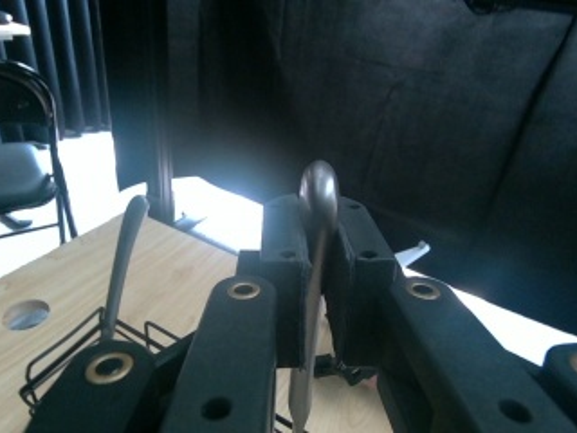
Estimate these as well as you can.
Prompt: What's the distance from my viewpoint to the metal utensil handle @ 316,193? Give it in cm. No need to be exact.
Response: About 9 centimetres.

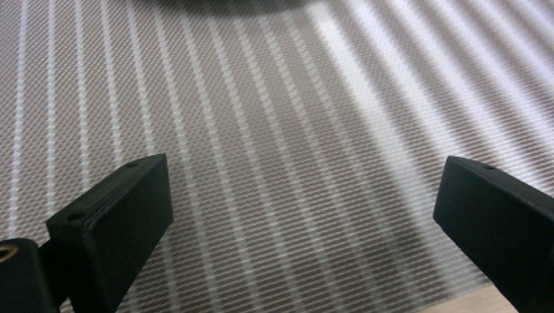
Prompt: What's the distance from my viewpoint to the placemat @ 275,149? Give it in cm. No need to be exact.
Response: About 14 centimetres.

